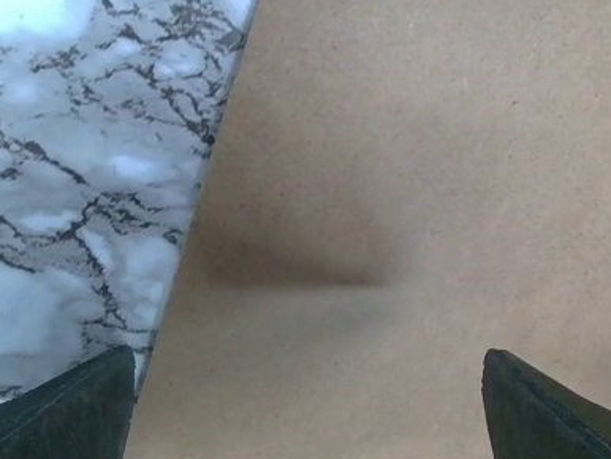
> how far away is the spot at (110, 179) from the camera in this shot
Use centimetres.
13.5 centimetres.
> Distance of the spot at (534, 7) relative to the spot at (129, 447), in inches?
5.9 inches.
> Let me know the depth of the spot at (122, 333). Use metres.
0.149 metres.
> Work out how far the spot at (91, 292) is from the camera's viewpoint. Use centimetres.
14.3 centimetres.
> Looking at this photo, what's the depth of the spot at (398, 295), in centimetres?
16.8 centimetres.
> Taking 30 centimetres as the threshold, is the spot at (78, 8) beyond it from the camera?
No.
